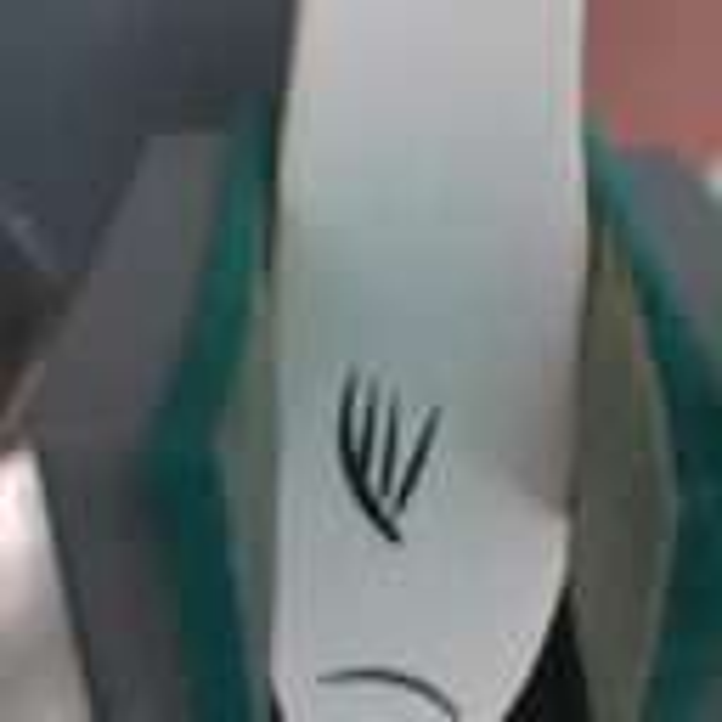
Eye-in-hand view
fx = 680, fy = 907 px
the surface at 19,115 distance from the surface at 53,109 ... 0.8 centimetres.
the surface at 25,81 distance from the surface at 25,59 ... 0.4 centimetres.
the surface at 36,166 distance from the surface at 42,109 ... 1.0 centimetres.
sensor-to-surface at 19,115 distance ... 16.1 centimetres.
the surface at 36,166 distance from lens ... 16.5 centimetres.
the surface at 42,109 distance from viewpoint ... 16.2 centimetres.
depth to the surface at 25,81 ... 15.9 centimetres.
